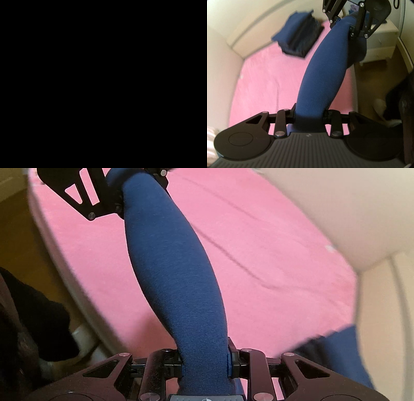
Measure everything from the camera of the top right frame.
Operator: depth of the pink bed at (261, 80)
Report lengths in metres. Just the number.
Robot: 0.815
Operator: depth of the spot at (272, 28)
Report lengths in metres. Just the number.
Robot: 0.811
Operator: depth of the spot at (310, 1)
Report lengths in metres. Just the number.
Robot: 0.545
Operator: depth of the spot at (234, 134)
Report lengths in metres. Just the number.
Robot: 0.046
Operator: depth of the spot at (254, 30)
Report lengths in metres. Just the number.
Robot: 0.821
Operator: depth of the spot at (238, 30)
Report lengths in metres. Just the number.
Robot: 0.773
